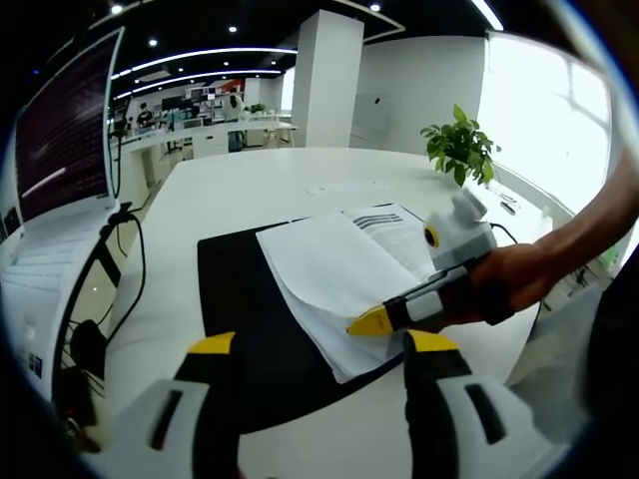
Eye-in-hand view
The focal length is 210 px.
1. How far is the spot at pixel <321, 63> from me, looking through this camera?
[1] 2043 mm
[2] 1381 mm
[1] 2043 mm
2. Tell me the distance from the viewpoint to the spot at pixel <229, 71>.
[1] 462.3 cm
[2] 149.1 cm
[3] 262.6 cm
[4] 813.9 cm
[1] 462.3 cm
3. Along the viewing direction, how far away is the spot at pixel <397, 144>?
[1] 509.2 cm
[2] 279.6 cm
[2] 279.6 cm
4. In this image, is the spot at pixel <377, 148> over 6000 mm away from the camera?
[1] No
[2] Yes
[1] No
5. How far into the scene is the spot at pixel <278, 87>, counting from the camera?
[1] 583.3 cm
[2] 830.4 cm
[1] 583.3 cm
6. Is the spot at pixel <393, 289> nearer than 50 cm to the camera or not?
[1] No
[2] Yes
[2] Yes
